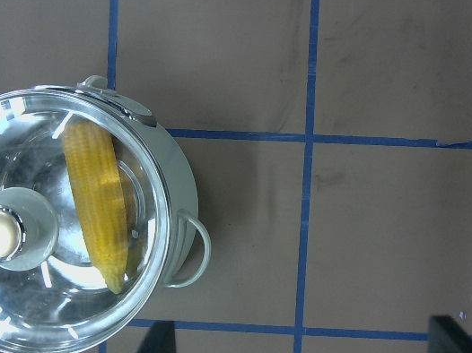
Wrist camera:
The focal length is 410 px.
> if the hand moves 200 millimeters straight ahead, does it still fall short of the corn seen at (99, 201)
Yes
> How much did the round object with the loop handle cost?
Can't tell from the photo.
> Is the corn seen at (99, 201) positioned to the left or right of the gripper in this frame?
Left
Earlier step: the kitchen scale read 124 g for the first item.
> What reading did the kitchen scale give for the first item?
The scale read 124 g.
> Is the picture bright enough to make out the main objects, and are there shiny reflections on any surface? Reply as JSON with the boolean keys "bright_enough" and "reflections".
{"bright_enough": true, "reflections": true}
> In the approach direction, what's the distance between the fingertips and the lid seen at (32, 308), in millimetres? No need to be exact.
252 millimeters
> Looking through the gripper camera, what's the vertical distance between the gripper's aim line and the corn seen at (99, 201), in millimetres? No need to be exact.
Up by 7 millimeters
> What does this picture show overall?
A round pot with a shiny, see-through top and a long yellow item that looks like corn sits on a brownish-grey surface marked with a grid of dark blue lines.
